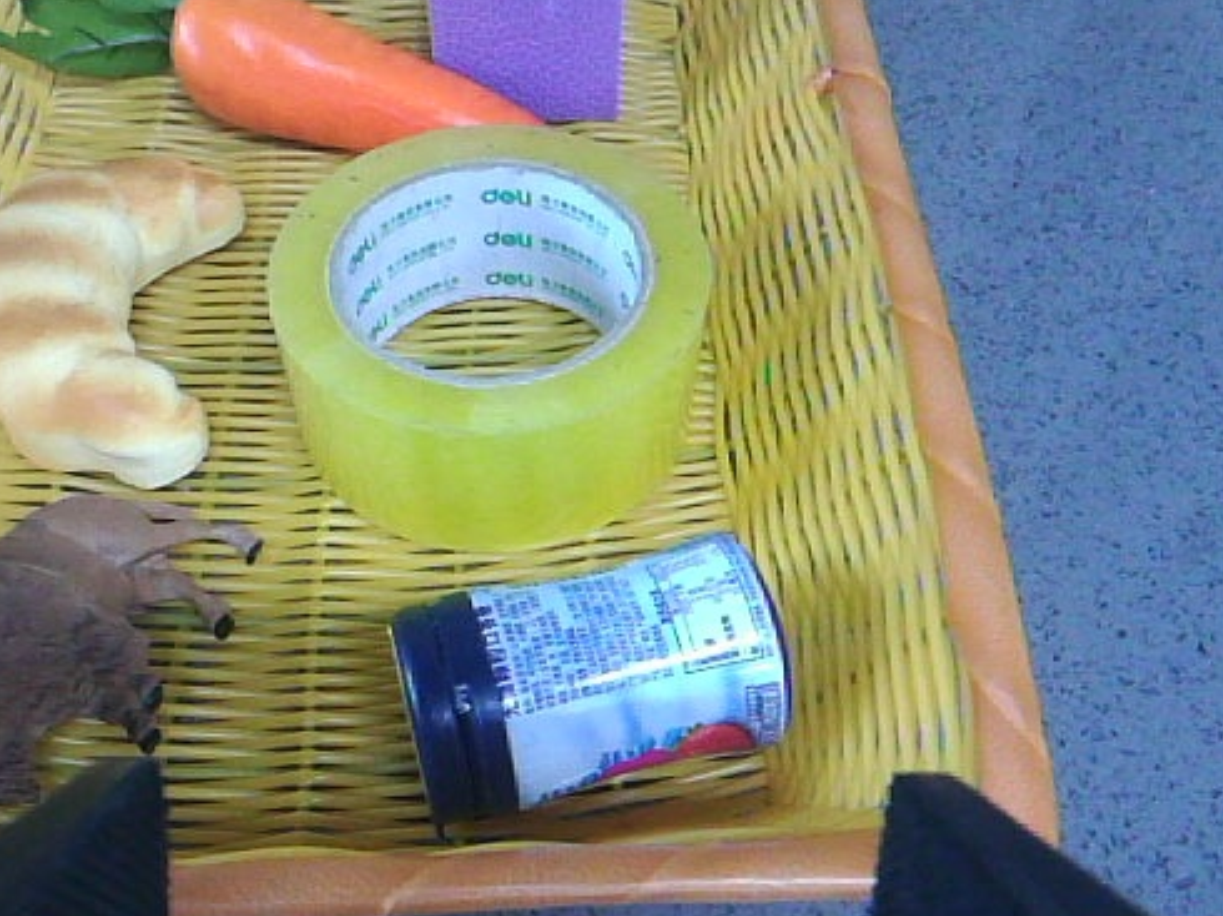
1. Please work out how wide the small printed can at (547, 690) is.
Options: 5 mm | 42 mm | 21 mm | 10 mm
42 mm
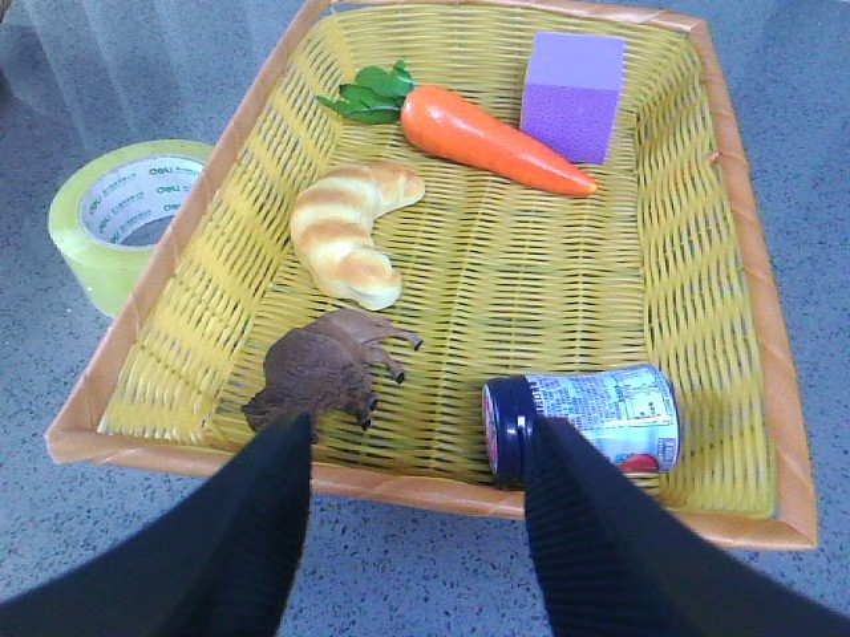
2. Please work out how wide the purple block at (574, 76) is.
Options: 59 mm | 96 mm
59 mm
